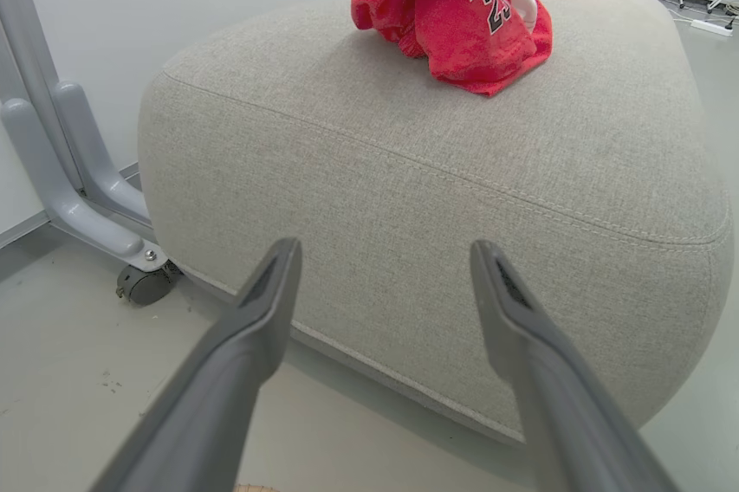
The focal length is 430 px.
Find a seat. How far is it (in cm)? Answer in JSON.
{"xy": [425, 174], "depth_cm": 30.8}
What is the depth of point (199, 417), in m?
0.063
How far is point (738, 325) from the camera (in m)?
0.662
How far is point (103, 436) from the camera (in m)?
0.441
